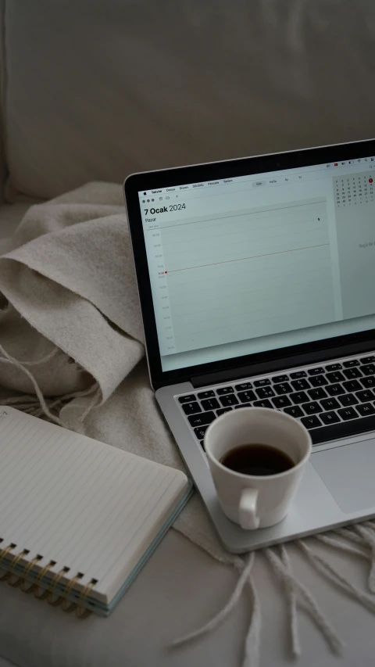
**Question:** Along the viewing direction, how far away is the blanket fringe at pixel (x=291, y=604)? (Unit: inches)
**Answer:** 26.7 inches

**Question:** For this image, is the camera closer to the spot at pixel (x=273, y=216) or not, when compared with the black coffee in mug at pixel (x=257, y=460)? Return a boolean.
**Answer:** False

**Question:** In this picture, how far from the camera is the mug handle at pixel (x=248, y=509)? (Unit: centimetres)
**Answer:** 65.4 centimetres

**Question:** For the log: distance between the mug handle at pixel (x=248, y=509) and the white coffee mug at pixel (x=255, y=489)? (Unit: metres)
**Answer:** 0.020 metres

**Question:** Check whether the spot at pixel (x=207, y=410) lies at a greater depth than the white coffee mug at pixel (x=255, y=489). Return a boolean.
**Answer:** True

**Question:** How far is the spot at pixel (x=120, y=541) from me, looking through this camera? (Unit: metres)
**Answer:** 0.709 metres

